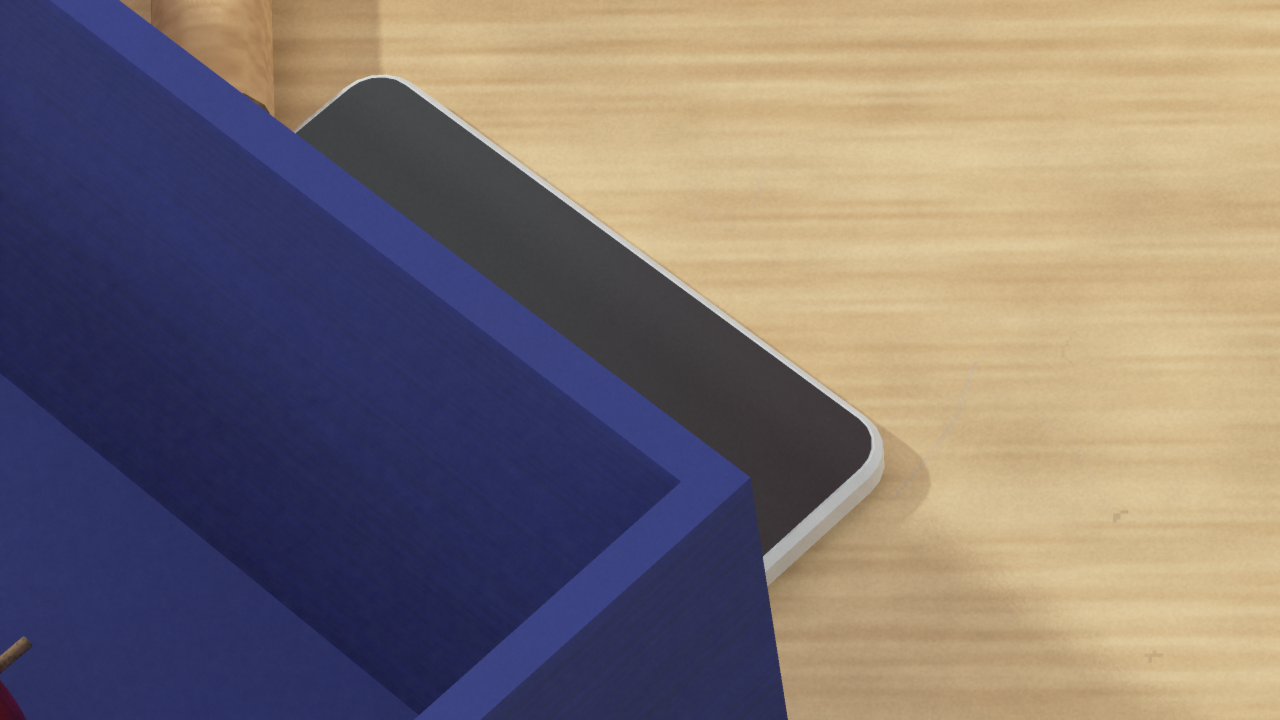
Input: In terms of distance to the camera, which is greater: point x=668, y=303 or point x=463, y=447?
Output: Point x=668, y=303
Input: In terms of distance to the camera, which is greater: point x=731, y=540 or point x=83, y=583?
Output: Point x=83, y=583
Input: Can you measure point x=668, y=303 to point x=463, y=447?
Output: 165 mm
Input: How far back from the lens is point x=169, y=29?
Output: 1128 mm
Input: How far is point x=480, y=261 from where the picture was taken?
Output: 1105 mm
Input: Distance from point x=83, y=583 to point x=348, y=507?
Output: 95 mm
